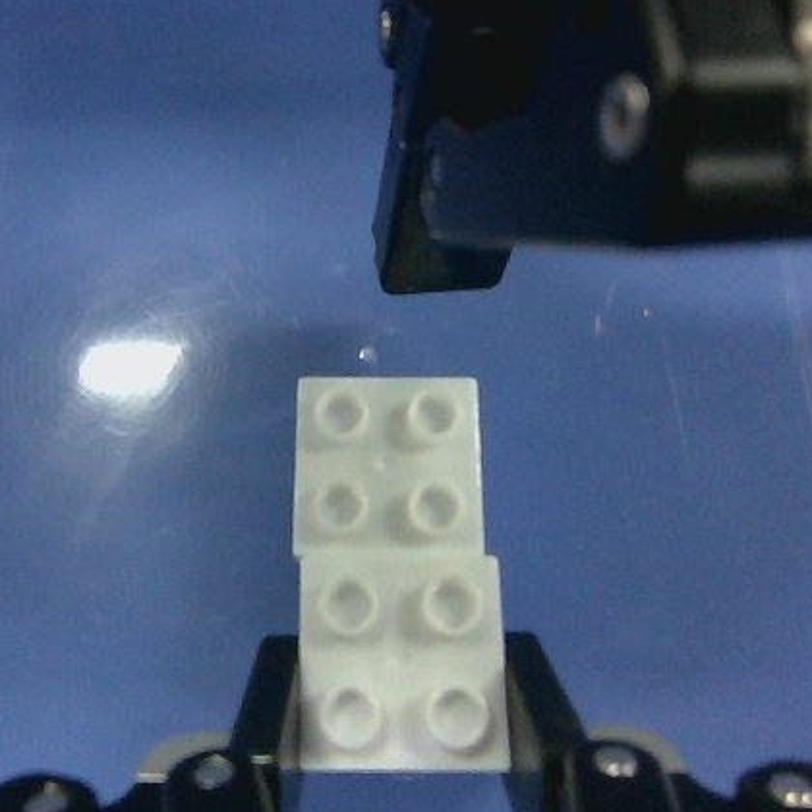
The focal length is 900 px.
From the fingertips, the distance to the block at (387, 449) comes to 2 inches.
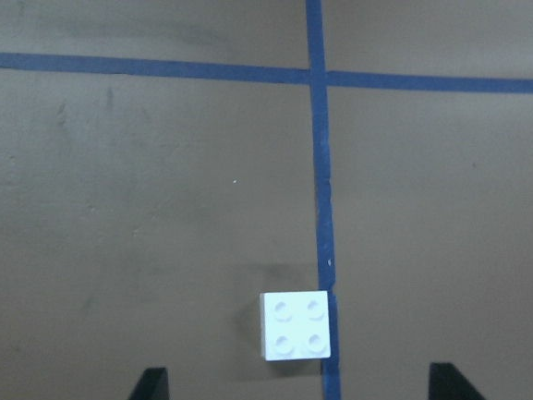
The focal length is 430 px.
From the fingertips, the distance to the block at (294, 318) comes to 2 inches.
